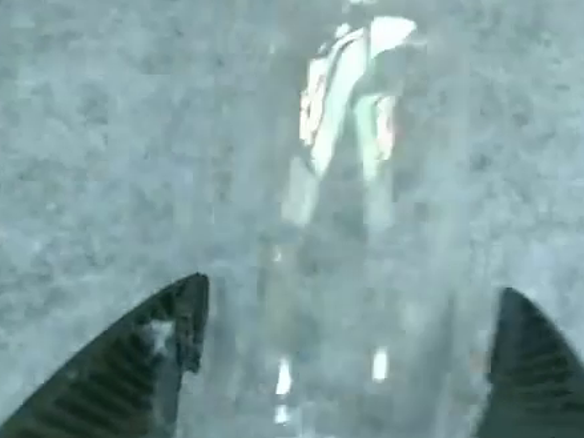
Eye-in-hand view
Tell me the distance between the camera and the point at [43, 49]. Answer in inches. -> 4.7 in
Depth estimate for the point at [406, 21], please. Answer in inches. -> 5.1 in
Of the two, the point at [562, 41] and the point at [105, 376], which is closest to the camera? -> The point at [105, 376]
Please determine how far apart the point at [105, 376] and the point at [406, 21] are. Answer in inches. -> 3.7 in
